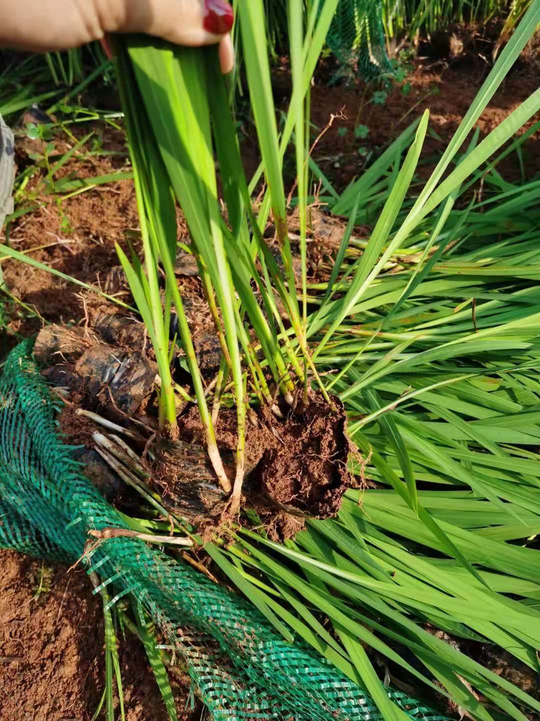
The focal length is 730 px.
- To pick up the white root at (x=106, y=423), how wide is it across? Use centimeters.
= 0.6
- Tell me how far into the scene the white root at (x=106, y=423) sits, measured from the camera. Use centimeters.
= 55.7
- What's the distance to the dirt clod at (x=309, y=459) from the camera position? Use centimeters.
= 49.4
